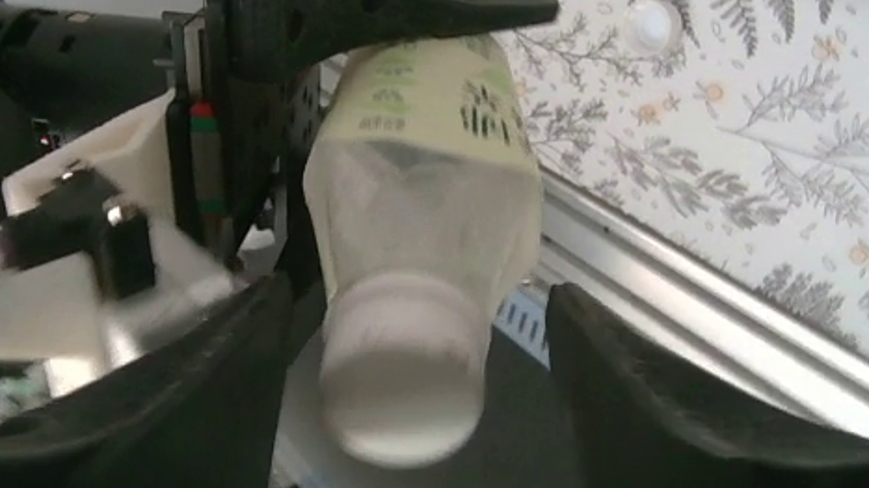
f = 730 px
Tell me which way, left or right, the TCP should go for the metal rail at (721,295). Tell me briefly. Hmm, right.
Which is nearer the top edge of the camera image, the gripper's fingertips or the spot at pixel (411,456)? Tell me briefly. The gripper's fingertips are closer to the top edge than the spot at pixel (411,456).
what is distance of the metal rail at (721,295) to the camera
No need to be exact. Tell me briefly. Close to 16 in.
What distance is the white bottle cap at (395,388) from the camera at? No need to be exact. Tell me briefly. 5 in from the camera.
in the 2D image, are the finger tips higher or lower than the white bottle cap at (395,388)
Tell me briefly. In the 2D image, the finger tips appear higher than the white bottle cap at (395,388).
